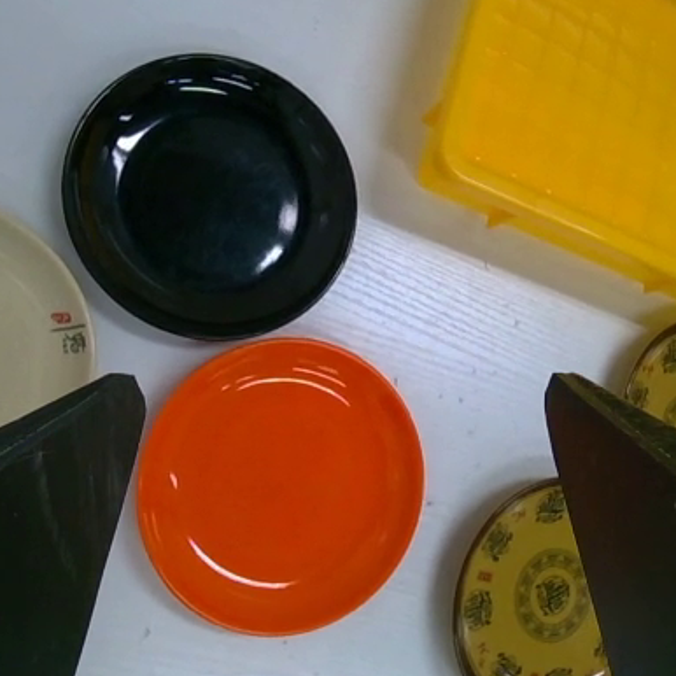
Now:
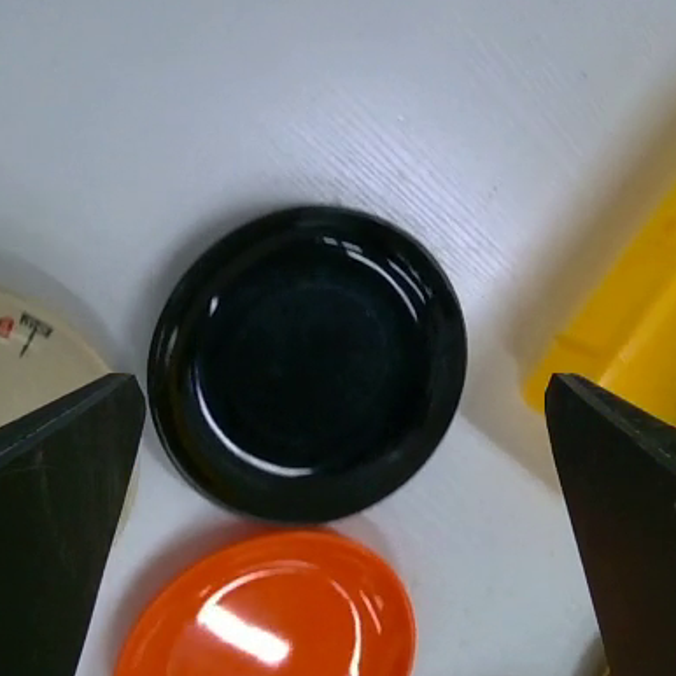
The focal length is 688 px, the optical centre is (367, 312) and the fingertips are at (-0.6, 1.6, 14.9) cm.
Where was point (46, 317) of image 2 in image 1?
out of view
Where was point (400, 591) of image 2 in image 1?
[373, 375]
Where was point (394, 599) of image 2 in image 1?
[373, 386]
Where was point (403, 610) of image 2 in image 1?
[389, 398]
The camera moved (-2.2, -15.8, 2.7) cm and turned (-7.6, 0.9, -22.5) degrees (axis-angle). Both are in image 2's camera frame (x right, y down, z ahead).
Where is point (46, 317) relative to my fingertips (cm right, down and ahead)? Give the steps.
In image 1: out of view, so can't triangulate
Depth by eye ≈ 27.2 cm
Right of the camera = (x - centre x) × depth / focal length = (46 - 367) × 27.2 / 688 = -12.7 cm
Down from the camera = (y - centre y) × depth / focal length = (317 - 312) × 27.2 / 688 = 0.2 cm
Offset = (right, down, depth) - fingertips = (-12.7, 0.2, 27.2) - (-0.6, 1.6, 14.9) = (-12.1, -1.4, 12.3) cm
Would closing now pinch that exact spot? no
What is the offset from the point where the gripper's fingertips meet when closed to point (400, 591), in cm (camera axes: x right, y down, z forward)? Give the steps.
In image 1: (373, 375)
Lens distortion: small
With the camera's turn undone = (373, 375) rotated by (7.6, -0.9, 22.5) degrees = (356, 281)
Disparity in y = 281 - 591 = -310 px
Pixels from centre = 281 - 312 = -31 px
Depth = (focal length × move down - pixels from centre × move ahead) / disparity = (688 × (-15.8) - (-31) × 2.7) / (-310) = (-10870.4 - (-83.7)) / (-310) = -10786.7 / (-310) = 34.8 cm
Right of the camera = (x - centre x) × depth / focal length = (400 - 367) × 34.8 / 688 = 1.7 cm
Down from the camera = (y - centre y) × depth / focal length = (591 - 312) × 34.8 / 688 = 14.1 cm
Offset = (right, down, depth) - fingertips = (1.7, 14.1, 34.8) - (-0.6, 1.6, 14.9) = (2.3, 12.5, 19.9) cm
Would closing now pinch that exact spot? no
